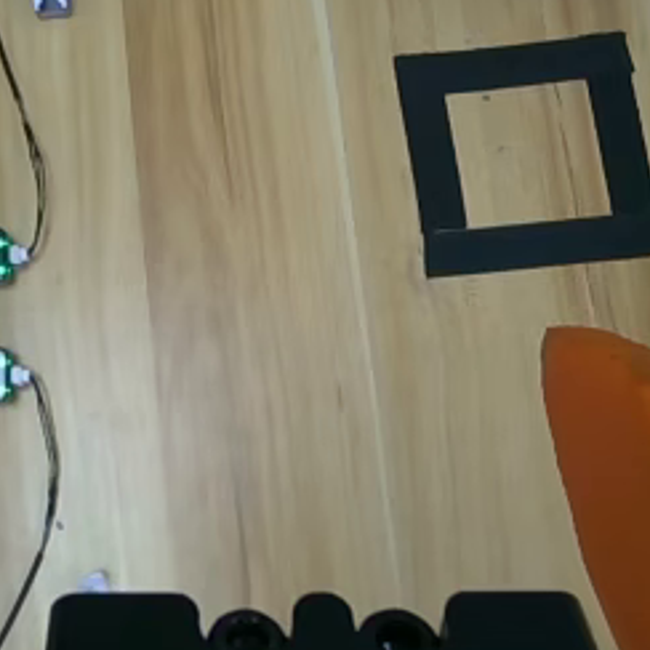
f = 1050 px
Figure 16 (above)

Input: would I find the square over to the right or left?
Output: right
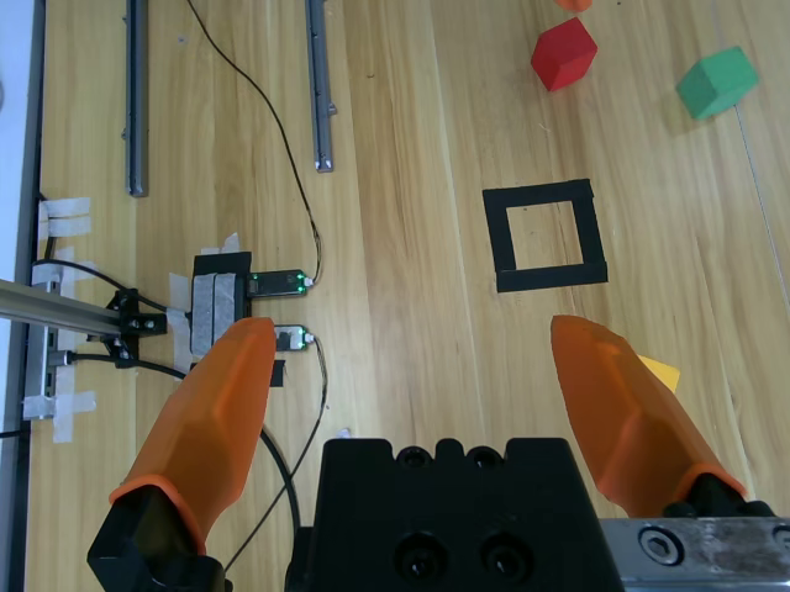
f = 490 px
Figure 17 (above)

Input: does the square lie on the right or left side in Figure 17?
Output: right
